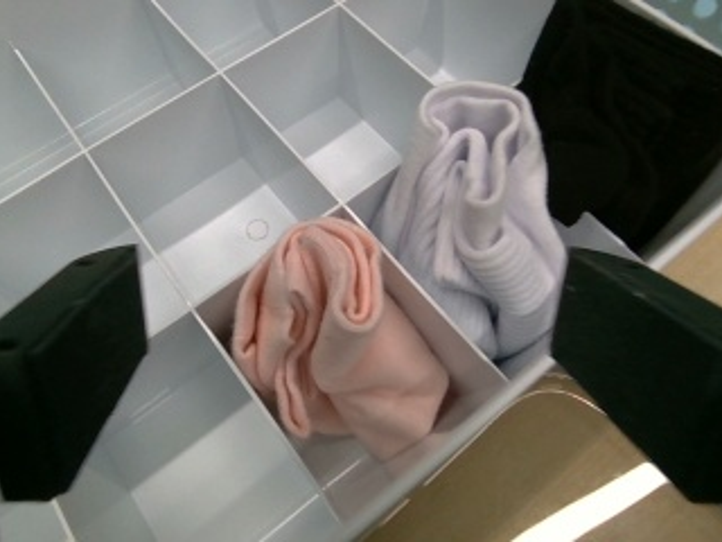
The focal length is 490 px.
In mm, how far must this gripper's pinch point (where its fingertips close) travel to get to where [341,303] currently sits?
24

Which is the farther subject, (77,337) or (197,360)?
(197,360)

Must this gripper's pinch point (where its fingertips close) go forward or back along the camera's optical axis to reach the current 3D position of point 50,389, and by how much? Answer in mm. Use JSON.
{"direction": "back", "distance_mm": 53}

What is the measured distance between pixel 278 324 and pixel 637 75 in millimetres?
140

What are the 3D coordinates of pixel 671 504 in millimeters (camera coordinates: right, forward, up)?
(111, 187, -84)

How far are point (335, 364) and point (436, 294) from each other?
0.04 metres

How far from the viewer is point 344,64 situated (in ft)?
0.76

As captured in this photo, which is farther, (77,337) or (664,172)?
(664,172)

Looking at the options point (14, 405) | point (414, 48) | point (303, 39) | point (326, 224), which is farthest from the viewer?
point (414, 48)

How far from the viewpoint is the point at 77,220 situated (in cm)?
19.6

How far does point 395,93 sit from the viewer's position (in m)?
0.21

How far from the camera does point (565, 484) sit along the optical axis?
0.615ft

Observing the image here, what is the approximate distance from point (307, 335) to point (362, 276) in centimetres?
2.5

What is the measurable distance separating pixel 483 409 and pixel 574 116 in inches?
4.15

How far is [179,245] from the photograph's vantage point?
0.22m

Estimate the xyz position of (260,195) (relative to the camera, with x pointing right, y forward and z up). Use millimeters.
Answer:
(-49, 232, 36)

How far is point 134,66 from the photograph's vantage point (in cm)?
24.3

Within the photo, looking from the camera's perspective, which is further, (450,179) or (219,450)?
(219,450)

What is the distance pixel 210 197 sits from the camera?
0.757 ft

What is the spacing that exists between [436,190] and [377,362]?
0.195 ft

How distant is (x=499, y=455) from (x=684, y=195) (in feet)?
0.37

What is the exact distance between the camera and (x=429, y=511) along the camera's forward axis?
0.18 meters

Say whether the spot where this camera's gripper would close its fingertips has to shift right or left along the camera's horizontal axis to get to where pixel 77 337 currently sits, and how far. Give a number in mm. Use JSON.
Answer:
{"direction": "left", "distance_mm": 39}

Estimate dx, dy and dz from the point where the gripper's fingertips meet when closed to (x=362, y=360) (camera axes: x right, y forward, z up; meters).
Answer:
(0.001, 0.031, -0.024)

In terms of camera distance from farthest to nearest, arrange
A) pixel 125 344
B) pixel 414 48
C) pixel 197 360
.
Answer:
pixel 414 48, pixel 197 360, pixel 125 344

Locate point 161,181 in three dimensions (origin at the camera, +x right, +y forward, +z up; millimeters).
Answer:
(-90, 214, 40)

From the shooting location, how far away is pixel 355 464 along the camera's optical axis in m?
0.18
